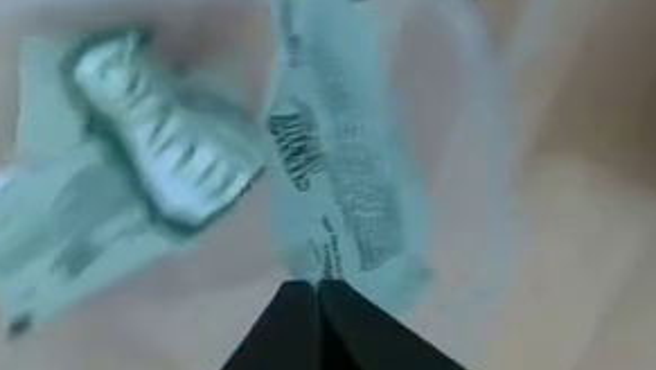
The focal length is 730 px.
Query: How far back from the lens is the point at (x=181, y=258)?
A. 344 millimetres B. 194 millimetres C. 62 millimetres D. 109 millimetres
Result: B.
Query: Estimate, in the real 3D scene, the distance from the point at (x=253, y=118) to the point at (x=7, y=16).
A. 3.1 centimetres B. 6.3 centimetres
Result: B.
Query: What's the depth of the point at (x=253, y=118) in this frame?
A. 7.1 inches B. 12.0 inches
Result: A.
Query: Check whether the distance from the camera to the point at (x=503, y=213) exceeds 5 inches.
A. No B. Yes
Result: B.
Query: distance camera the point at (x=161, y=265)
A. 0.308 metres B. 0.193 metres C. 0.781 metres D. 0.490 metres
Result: B.
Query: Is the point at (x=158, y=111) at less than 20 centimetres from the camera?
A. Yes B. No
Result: A.
